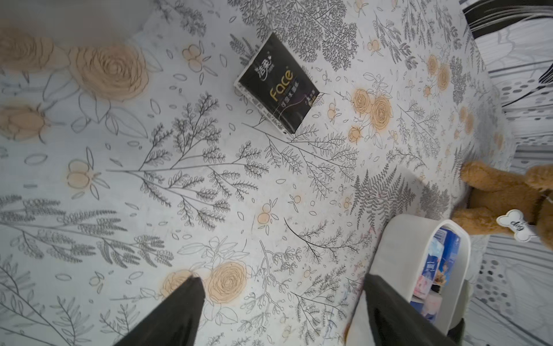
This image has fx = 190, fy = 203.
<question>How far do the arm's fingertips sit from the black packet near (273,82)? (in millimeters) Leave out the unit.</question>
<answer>135</answer>
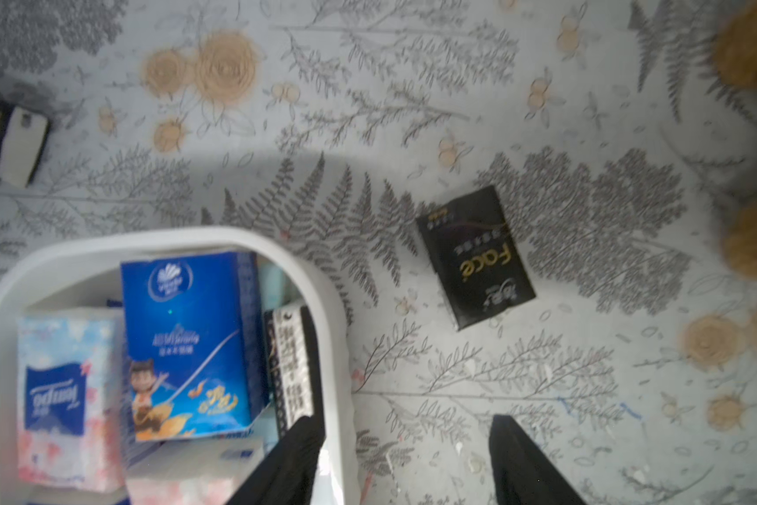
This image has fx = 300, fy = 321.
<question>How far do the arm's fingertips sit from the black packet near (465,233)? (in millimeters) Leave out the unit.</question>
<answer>95</answer>
